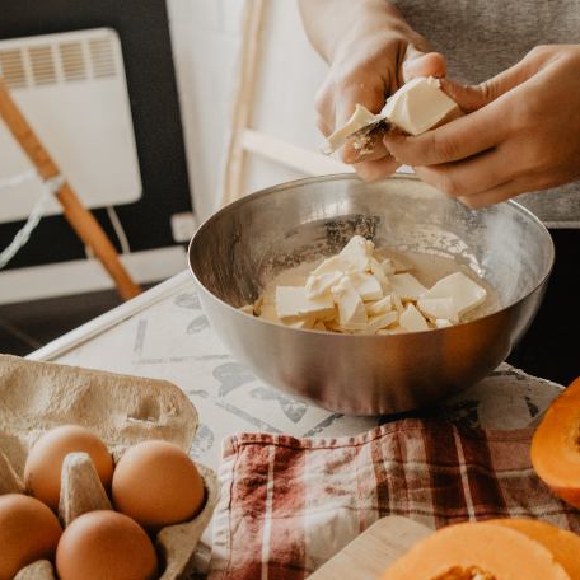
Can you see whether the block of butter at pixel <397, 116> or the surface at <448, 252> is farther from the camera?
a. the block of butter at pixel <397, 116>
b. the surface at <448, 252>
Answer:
b.
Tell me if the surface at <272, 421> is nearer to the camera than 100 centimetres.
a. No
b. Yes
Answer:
b.
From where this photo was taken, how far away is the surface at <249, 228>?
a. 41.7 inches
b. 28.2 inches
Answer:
b.
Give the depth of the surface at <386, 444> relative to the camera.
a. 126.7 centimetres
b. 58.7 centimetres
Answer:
b.
